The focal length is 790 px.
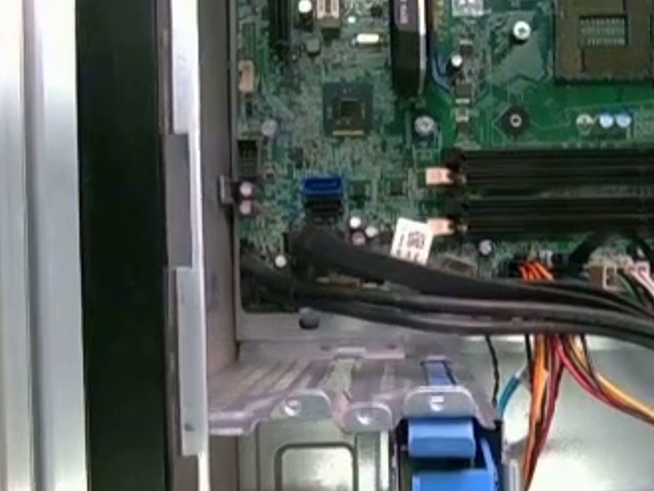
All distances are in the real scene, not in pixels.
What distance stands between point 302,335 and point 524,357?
0.096 metres

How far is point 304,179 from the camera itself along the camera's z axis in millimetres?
331

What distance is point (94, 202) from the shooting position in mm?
184

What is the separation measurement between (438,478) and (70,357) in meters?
0.223

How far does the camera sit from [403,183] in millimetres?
331

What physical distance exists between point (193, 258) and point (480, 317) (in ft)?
0.369

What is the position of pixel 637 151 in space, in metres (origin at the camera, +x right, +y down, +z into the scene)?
(0.130, -0.040, 0.320)

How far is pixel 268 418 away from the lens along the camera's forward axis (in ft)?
0.638

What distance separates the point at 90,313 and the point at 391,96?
19.0 centimetres

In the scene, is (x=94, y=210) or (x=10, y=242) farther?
(x=10, y=242)

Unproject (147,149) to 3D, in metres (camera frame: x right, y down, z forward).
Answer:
(-0.041, -0.022, 0.184)

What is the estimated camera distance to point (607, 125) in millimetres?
321

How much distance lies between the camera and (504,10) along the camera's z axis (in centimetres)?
33.3

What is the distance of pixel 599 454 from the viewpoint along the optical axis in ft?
1.116

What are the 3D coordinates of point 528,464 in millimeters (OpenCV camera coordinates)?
(73, 79, 276)

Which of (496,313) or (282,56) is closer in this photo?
(496,313)

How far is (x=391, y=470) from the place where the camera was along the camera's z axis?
196 millimetres

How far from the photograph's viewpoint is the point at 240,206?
0.328 meters

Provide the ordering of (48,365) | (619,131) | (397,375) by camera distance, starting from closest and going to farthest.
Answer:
(397,375)
(619,131)
(48,365)

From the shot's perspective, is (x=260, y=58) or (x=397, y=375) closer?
(x=397, y=375)

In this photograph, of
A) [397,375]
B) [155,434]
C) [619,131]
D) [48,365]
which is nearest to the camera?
[155,434]

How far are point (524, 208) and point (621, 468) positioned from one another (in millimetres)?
127

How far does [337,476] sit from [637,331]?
151mm
